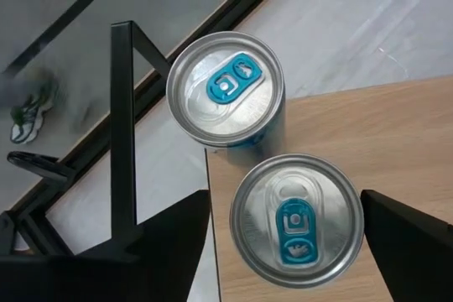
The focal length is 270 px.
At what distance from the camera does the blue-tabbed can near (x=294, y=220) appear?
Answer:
10.0 centimetres
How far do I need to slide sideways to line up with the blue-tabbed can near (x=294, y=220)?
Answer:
right 0.4 centimetres
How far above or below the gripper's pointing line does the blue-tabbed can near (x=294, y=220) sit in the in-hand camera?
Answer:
down 0.2 centimetres
